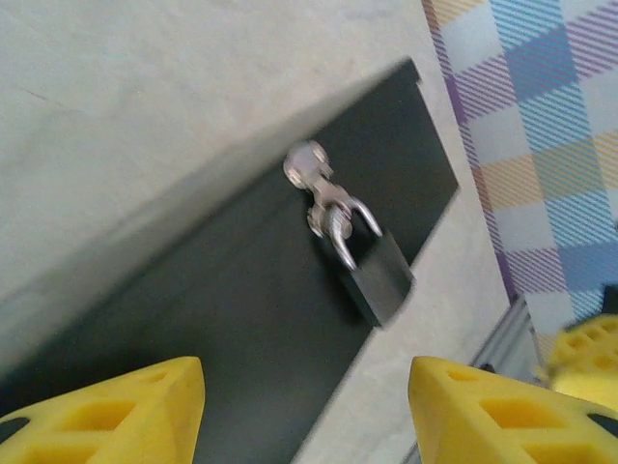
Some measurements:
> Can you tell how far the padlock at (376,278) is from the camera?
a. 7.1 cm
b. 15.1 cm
b.
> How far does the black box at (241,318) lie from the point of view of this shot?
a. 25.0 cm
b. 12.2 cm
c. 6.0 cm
b.
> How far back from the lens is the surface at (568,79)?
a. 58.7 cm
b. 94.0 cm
a.
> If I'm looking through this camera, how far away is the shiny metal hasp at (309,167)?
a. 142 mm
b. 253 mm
a.
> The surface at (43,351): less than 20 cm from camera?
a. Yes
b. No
a.
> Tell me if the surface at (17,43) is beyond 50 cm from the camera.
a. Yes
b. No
b.
